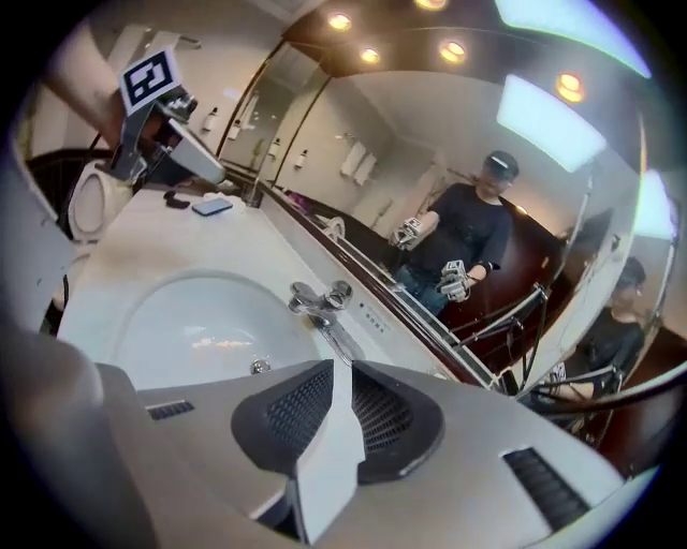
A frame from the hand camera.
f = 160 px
Give me the depth of point (411,254).
About 97.9 centimeters from the camera.
Where along the depth axis is point (398,157), counting from the camera?
About 162.5 centimeters.
I'd like to know which is nearer the camera: point (344,417) or point (286,161).
Point (344,417) is nearer the lens.
